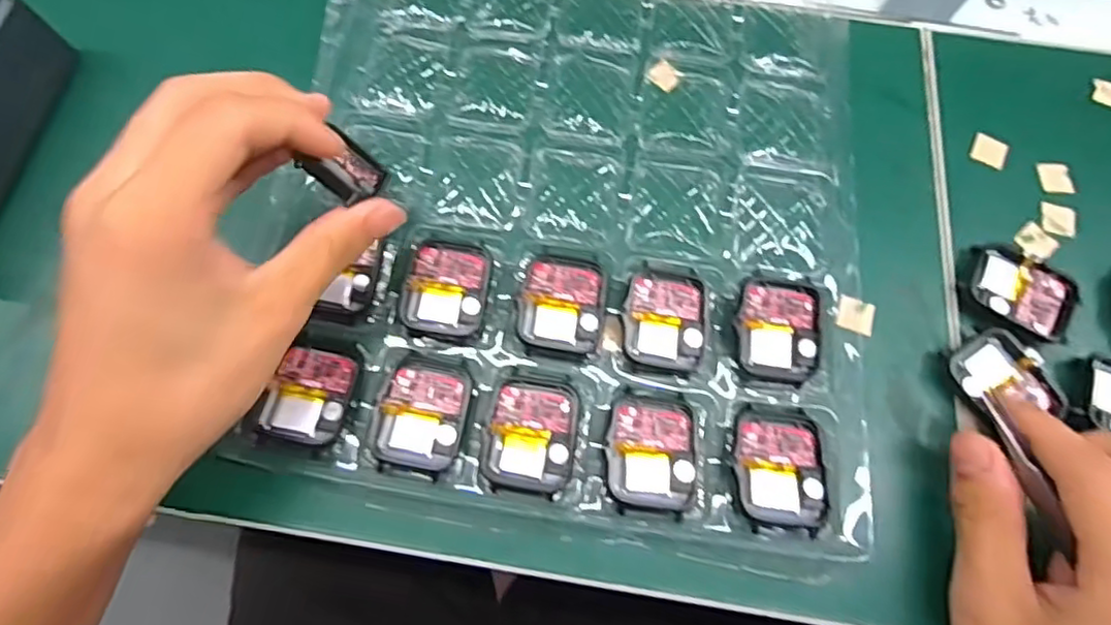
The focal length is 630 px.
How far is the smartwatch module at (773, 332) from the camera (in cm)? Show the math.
Edge pixels: (778, 282), (778, 382)
True size ≈ 4.4 cm
Size in the image = 382 − 282 = 100 px
Distance from the camera = focal length × true size ÷ size in the image = 630 × 4.4 ÷ 100 = 27.7 cm
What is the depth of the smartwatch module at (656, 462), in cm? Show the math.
Edge pixels: (652, 398), (652, 511)
True size ≈ 4.7 cm
Size in the image = 511 − 398 = 113 px
Distance from the camera = focal length × true size ÷ size in the image = 630 × 4.7 ÷ 113 = 26.2 cm
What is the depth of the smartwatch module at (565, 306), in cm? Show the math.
Edge pixels: (560, 257), (560, 353)
True size ≈ 4.2 cm
Size in the image = 353 − 257 = 96 px
Distance from the camera = focal length × true size ÷ size in the image = 630 × 4.2 ÷ 96 = 27.6 cm
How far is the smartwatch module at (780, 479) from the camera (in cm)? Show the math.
Edge pixels: (780, 415), (780, 528)
True size ≈ 4.6 cm
Size in the image = 528 − 415 = 113 px
Distance from the camera = focal length × true size ÷ size in the image = 630 × 4.6 ÷ 113 = 25.6 cm
